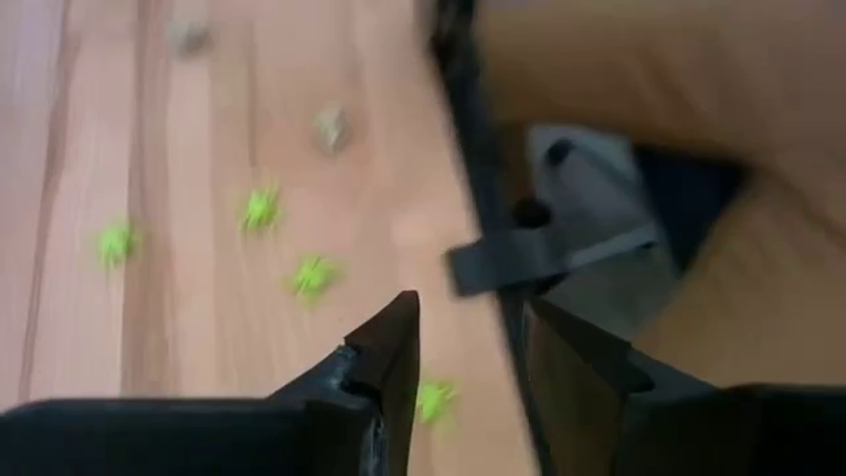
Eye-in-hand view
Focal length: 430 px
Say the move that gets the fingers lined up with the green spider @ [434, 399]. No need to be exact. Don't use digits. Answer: zero inches left, then three inches down
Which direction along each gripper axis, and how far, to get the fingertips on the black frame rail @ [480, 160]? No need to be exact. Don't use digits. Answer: one inch right, then one inch up, then six inches forward
